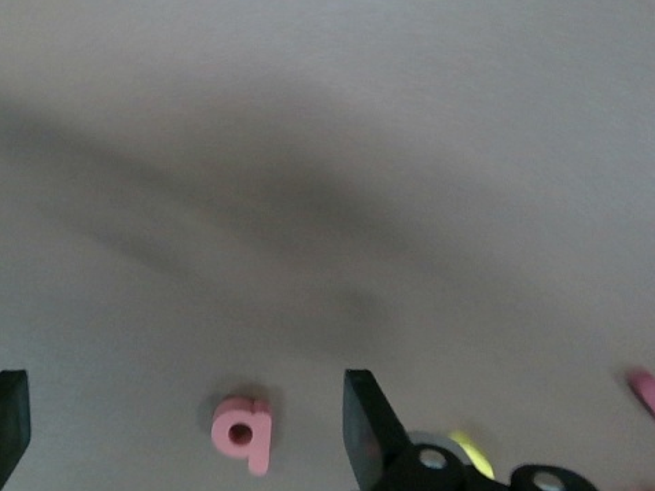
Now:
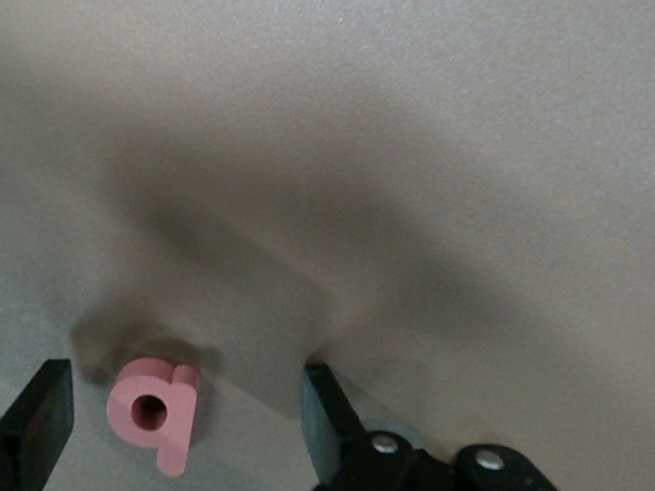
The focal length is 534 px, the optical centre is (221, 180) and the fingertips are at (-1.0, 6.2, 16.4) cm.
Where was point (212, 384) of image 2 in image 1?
[281, 409]
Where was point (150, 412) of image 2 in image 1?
[241, 434]
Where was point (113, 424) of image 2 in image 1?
[217, 445]
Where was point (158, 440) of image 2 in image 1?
[248, 452]
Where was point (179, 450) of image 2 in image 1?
[263, 457]
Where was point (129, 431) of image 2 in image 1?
[228, 448]
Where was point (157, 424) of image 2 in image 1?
[246, 442]
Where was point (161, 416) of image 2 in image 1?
[248, 436]
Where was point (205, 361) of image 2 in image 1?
[273, 394]
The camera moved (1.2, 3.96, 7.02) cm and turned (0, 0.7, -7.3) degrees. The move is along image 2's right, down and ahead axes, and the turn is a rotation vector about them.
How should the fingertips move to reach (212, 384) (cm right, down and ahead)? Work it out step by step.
Match in image 1: (281, 409)
Lens distortion: small
With the camera's turn undone = (281, 409) rotated by (0, -0.7, 7.3) degrees = (245, 414)
Shift in x = 245 - 212 = 33 px
Pixels from centre = 245 - 221 = 24 px
Depth = (focal length · move right - pixels from centre · move ahead) / shift = (534 · 1.2 - 24 · 7.02) / 33 = (640.8 - 168.48) / 33 = 472.32 / 33 = 14.3 cm
Right of the camera = (x - centre x) · depth / focal length = (212 - 221) · 14.3 / 534 = -0.2 cm
Down from the camera = (y - centre y) · depth / focal length = (384 - 180) · 14.3 / 534 = 5.5 cm
Offset = (right, down, depth) - fingertips = (-0.2, 5.5, 14.3) - (-1.0, 6.2, 16.4) = (0.8, -0.7, -2.1) cm
Between the fingers? yes
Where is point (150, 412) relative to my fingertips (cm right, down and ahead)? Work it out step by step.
Match in image 1: (241, 434)
Lens distortion: small
With the camera's turn undone = (241, 434) rotated by (0, -0.7, 7.3) degrees = (202, 434)
Shift in x = 202 - 150 = 52 px
Pixels from centre = 202 - 221 = -19 px
Depth = (focal length · move right - pixels from centre · move ahead) / shift = (534 · 1.2 - (-19) · 7.02) / 52 = (640.8 - (-133.38)) / 52 = 774.18 / 52 = 14.9 cm
Right of the camera = (x - centre x) · depth / focal length = (150 - 221) · 14.9 / 534 = -2.0 cm
Down from the camera = (y - centre y) · depth / focal length = (412 - 180) · 14.9 / 534 = 6.5 cm
Offset = (right, down, depth) - fingertips = (-2.0, 6.5, 14.9) - (-1.0, 6.2, 16.4) = (-1.0, 0.3, -1.5) cm
Between the fingers? yes
